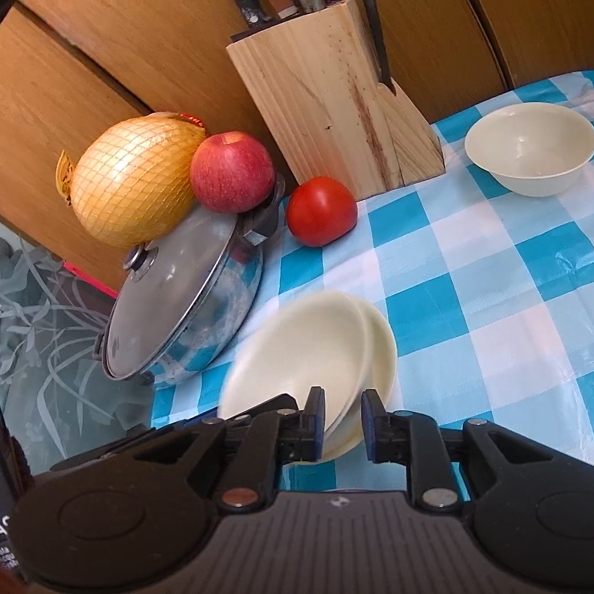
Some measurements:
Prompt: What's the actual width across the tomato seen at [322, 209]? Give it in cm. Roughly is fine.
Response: approx. 7cm

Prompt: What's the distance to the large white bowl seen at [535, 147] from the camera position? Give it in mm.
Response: approx. 241mm

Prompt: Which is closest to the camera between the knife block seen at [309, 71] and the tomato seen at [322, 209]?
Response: the knife block

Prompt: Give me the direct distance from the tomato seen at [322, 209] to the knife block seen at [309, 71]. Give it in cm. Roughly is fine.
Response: approx. 13cm

